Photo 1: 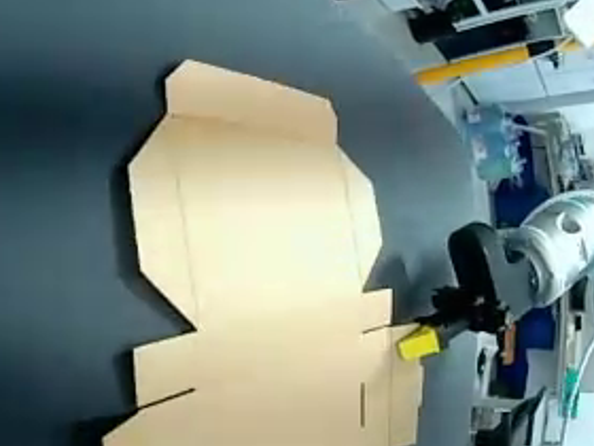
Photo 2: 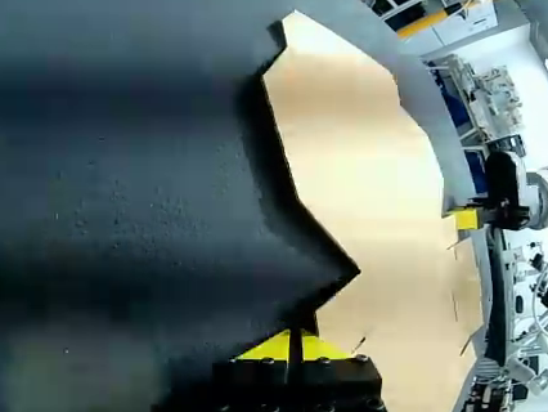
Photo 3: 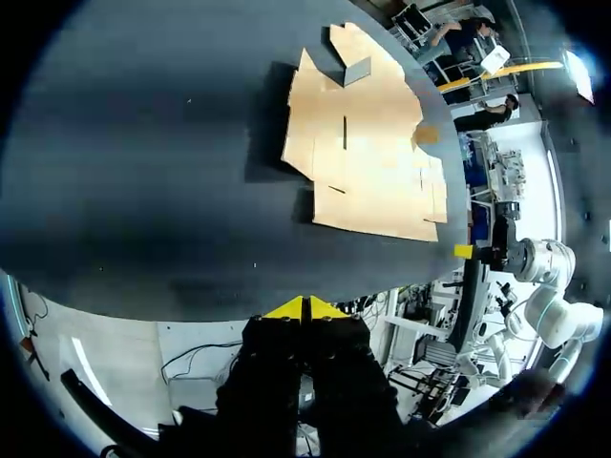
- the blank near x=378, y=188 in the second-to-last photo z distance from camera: 6.7 in
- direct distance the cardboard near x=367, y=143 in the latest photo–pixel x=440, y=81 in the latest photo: 143.0 in
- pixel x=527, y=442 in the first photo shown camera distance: 53.4 in
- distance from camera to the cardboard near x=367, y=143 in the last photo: 8.6 in
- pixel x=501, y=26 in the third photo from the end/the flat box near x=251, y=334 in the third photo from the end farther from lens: Pixel x=501, y=26 in the third photo from the end
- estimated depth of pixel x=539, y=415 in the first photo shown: 60.2 in
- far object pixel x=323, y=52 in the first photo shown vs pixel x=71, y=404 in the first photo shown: Pixel x=323, y=52 in the first photo shown
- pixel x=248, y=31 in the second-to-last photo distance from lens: 5.3 in
